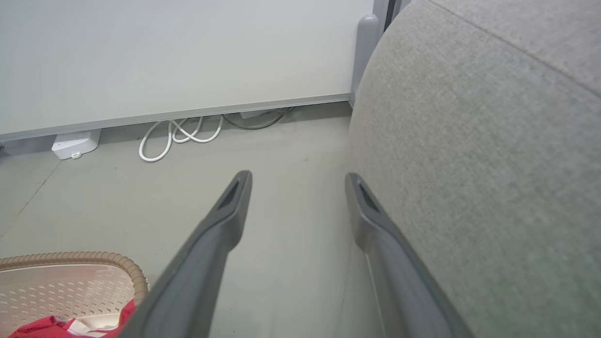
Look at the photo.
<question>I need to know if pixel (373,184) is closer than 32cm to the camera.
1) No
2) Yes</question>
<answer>2) Yes</answer>
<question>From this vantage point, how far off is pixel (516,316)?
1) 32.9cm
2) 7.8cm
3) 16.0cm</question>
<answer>2) 7.8cm</answer>
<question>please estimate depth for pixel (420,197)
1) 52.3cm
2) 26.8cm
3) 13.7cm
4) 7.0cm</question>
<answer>3) 13.7cm</answer>
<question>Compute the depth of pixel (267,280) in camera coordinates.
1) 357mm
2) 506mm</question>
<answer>1) 357mm</answer>
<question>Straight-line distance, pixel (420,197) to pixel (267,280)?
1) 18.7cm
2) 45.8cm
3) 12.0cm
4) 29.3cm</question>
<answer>4) 29.3cm</answer>
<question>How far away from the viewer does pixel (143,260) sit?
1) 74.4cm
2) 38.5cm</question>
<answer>2) 38.5cm</answer>
